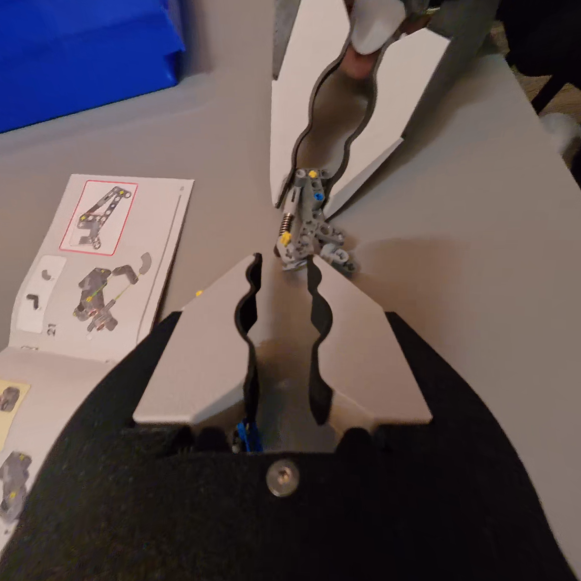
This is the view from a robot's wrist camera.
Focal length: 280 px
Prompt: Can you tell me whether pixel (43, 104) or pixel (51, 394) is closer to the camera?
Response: pixel (51, 394)

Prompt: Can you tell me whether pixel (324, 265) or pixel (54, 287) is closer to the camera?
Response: pixel (324, 265)

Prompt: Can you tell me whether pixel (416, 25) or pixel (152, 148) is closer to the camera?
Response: pixel (416, 25)

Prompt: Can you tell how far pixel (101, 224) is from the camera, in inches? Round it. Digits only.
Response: 8

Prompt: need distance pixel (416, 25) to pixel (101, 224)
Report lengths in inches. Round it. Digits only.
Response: 9

